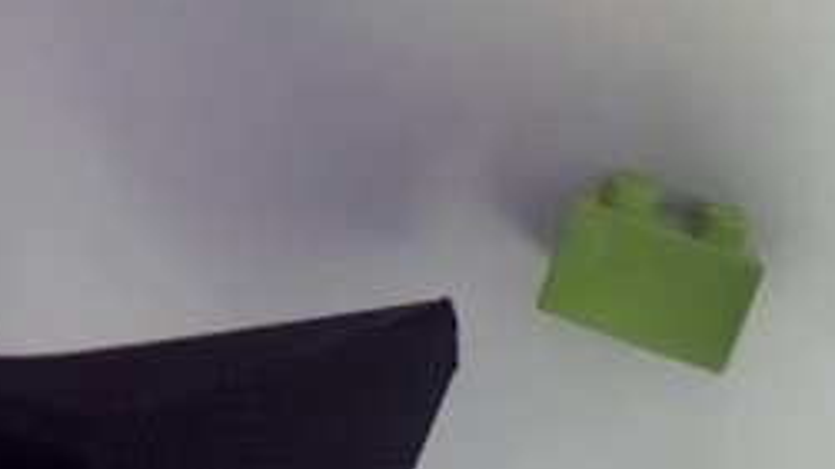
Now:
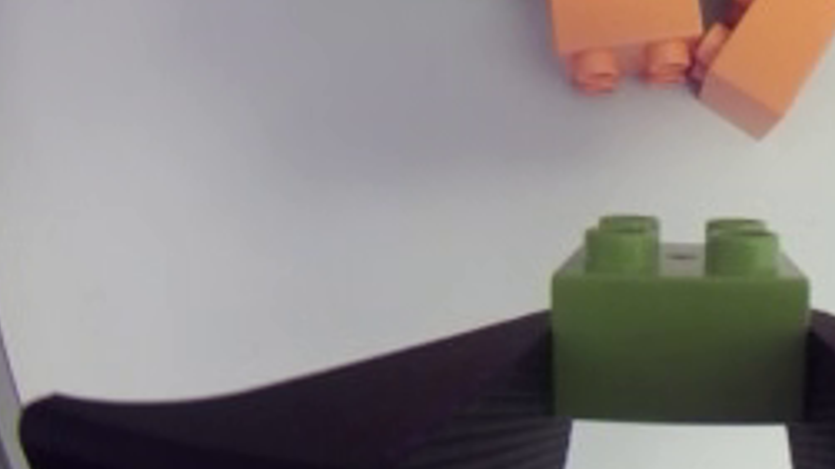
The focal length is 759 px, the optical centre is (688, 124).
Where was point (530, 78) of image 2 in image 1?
out of view
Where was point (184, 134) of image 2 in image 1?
[147, 195]
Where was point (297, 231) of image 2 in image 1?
[300, 246]
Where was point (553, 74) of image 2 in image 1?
out of view
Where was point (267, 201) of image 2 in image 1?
[257, 227]
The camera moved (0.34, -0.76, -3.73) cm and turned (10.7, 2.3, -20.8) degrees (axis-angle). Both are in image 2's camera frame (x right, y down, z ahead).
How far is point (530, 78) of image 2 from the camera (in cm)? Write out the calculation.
Match in image 1: out of view, so can't triangulate
Estimated depth ≈ 18.7 cm
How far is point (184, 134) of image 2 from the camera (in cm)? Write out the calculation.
Match in image 1: (147, 195)
Lens distortion: too large to triangulate
Estimated depth ≈ 17.7 cm
